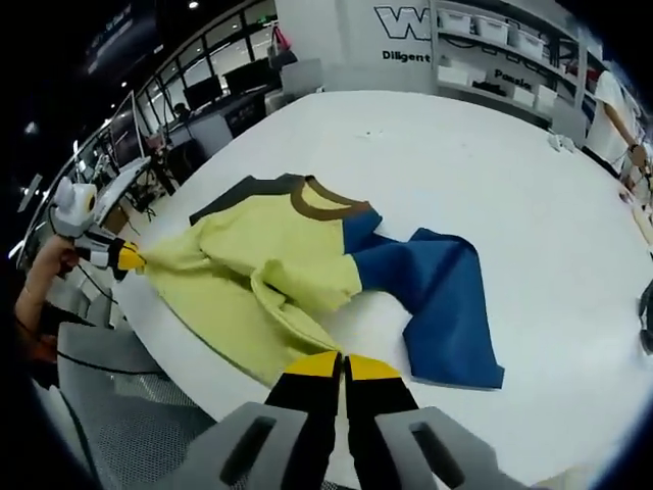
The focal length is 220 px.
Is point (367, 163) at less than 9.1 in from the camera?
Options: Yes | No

No

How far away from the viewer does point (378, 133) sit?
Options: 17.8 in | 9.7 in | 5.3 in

17.8 in

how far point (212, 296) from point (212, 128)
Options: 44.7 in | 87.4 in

87.4 in

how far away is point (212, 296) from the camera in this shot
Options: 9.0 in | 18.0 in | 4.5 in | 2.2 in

9.0 in

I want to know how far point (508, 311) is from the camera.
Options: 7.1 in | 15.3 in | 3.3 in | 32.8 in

7.1 in

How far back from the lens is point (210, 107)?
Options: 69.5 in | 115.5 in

69.5 in

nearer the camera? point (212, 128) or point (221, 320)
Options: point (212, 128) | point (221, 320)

point (221, 320)

